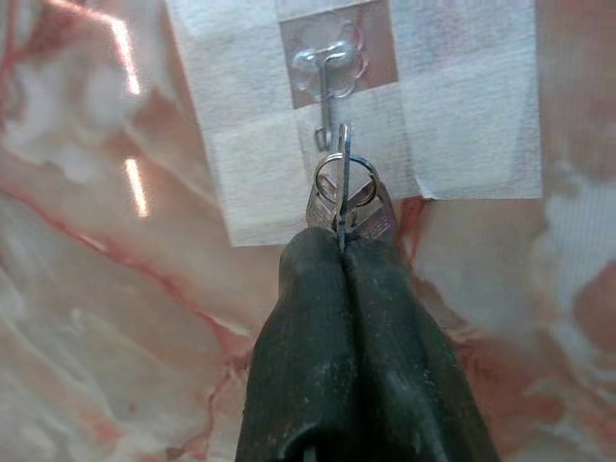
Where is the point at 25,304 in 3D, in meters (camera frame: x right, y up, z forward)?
(-0.139, -0.036, 0.189)

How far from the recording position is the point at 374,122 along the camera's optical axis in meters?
0.112

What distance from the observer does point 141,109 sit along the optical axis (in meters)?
0.130

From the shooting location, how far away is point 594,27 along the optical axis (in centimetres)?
9.1

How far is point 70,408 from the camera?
21.6 cm

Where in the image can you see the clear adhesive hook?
(327, 79)

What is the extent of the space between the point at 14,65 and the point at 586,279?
0.659 ft

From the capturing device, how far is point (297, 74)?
11.2 cm

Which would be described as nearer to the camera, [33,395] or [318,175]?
[318,175]

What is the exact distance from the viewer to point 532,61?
0.096m

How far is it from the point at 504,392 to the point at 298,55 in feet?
0.432

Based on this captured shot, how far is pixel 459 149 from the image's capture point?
0.109 metres

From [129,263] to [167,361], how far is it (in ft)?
0.168

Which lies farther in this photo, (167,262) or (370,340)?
(167,262)

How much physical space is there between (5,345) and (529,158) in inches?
10.14

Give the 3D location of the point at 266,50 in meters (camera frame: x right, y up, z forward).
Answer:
(-0.013, 0.052, 0.112)

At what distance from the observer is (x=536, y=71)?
9.7 cm

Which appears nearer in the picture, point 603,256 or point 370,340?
point 370,340
